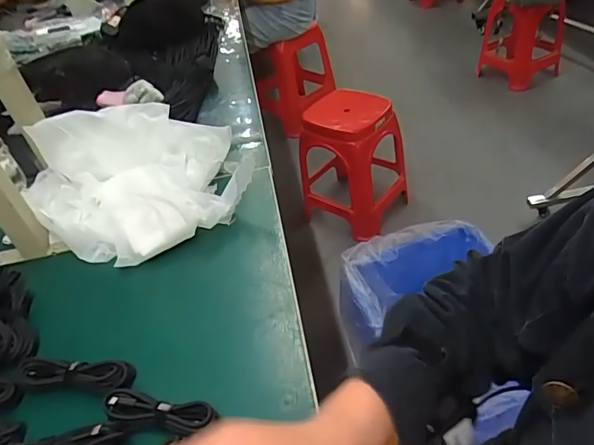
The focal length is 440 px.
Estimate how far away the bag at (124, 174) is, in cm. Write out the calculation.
Opposite edges: (23, 190), (245, 190)
Real size ≈ 31.5 cm
Size in the image = 245 - 23 = 222 px
Distance = focal length · real size / size in the image = 440 · 31.5 / 222 = 62.4 cm
